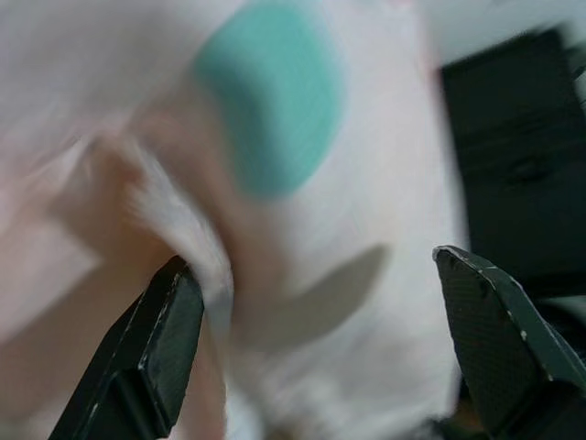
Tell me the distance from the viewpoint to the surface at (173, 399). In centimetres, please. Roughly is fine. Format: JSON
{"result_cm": 8}
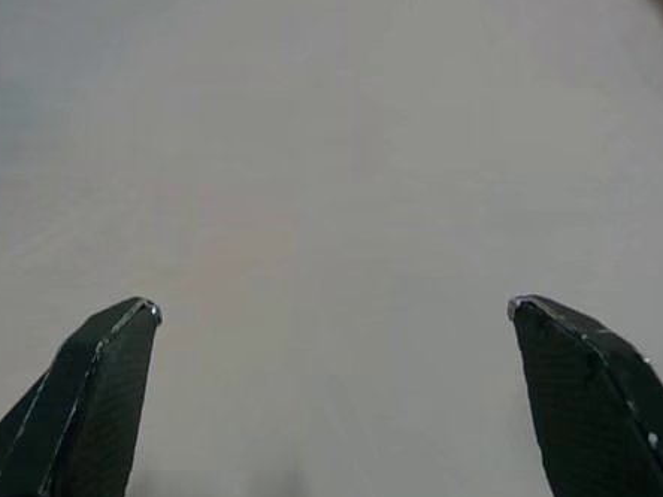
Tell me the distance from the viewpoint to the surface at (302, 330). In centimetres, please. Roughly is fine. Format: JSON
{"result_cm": 41}
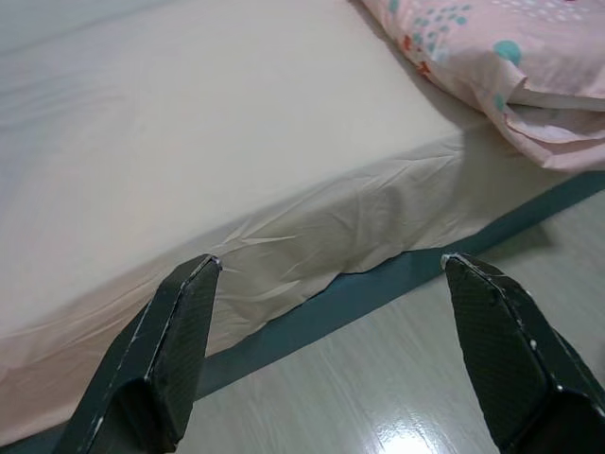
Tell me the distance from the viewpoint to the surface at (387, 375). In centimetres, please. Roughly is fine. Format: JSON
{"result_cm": 78}
